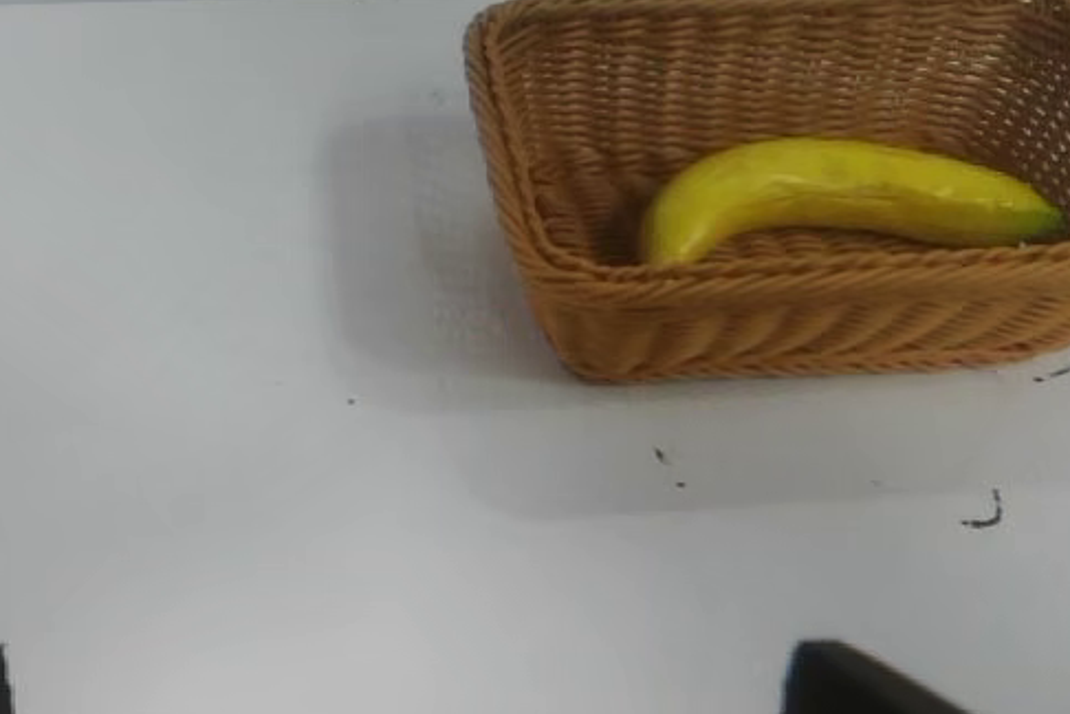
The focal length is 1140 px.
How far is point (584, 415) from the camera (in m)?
0.473
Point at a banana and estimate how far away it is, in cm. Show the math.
Location: (850, 188)
Opposite edges: (649, 207), (1027, 184)
Size in the image = sqrt((1027 - 649)^2 + (207 - 184)^2) = 379 px
Real size ≈ 17.1 cm
Distance from the camera = focal length * real size / size in the image = 1140 * 17.1 / 379 = 51.4 cm
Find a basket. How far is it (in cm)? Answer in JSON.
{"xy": [751, 329], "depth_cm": 43.9}
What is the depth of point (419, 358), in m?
0.493
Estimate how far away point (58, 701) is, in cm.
38.6
